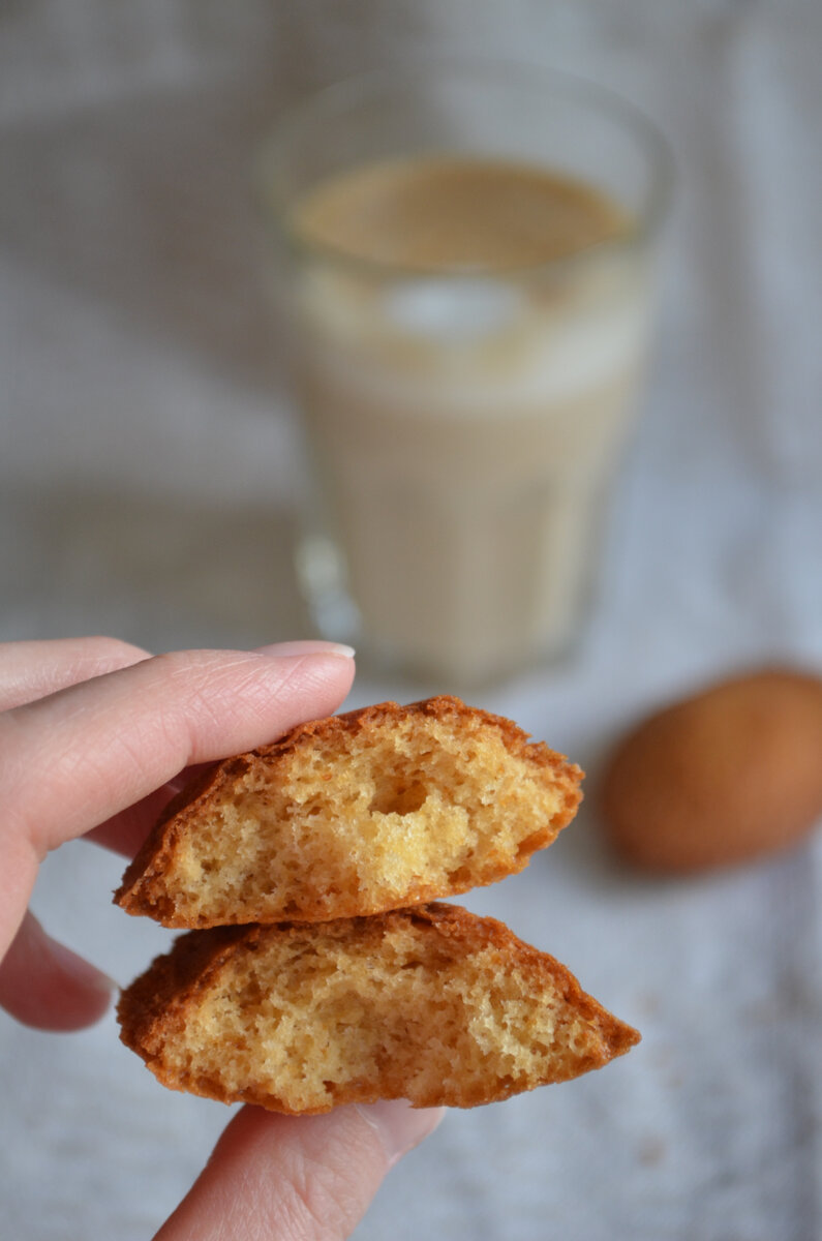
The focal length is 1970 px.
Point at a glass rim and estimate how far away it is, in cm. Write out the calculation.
Location: (478, 69)
Opposite edges: (259, 159), (672, 162)
Span in pixels = √((672 - 259)² + (162 - 159)²) = 413 px
Actual span ≈ 8.3 cm
Distance = focal length · actual span / span in pixels = 1970 · 8.3 / 413 = 39.6 cm
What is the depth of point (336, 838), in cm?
25.3
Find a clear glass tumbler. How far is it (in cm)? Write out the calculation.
Location: (459, 368)
Opposite edges: (445, 687), (475, 66)
Span in pixels = √((475 - 445)² + (687 - 66)²) = 622 px
Actual span ≈ 12.6 cm
Distance = focal length · actual span / span in pixels = 1970 · 12.6 / 622 = 39.9 cm
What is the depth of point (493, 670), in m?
0.444
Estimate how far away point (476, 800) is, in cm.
25.7
